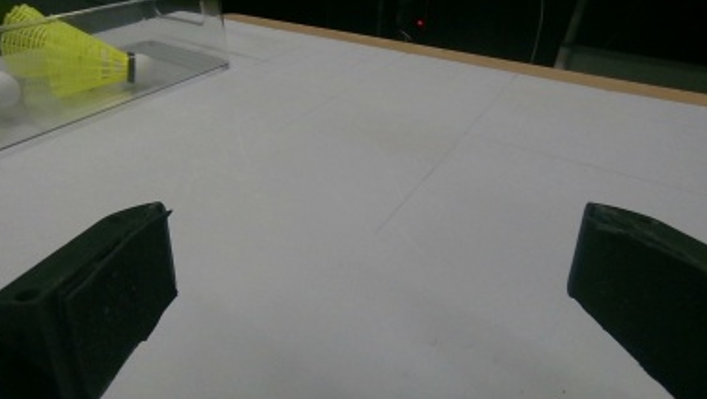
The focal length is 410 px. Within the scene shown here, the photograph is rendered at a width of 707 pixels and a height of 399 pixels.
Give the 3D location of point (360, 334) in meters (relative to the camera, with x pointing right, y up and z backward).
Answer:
(0.003, -0.057, -0.171)

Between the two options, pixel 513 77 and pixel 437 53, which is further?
pixel 437 53

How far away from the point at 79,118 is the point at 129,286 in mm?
310

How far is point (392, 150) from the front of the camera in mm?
294

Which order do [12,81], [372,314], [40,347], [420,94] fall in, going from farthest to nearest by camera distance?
[420,94] > [12,81] > [372,314] > [40,347]

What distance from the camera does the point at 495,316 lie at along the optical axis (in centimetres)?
18.2

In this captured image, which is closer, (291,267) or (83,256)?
(83,256)

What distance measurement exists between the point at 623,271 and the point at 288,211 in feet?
0.589

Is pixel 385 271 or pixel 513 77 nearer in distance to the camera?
pixel 385 271

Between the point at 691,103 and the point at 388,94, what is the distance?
0.274 metres

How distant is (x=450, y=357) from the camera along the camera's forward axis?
0.164 m

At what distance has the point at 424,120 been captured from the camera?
33.3 centimetres

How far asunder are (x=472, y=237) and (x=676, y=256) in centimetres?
15.1

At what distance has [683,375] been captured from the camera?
72 millimetres

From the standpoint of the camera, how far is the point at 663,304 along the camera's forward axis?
7.4 cm

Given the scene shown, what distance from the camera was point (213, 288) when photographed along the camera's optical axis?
18.7 cm

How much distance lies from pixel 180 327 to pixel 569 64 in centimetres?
164.6

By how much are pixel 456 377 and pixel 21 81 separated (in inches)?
12.97

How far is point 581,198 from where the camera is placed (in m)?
0.255

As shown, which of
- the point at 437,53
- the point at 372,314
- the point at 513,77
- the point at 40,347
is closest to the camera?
the point at 40,347

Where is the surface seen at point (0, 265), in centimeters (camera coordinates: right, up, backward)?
(-17.5, -3.3, -19.2)

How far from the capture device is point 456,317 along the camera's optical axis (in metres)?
0.179

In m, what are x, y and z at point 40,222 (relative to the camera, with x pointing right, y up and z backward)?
(-0.176, -0.013, -0.219)
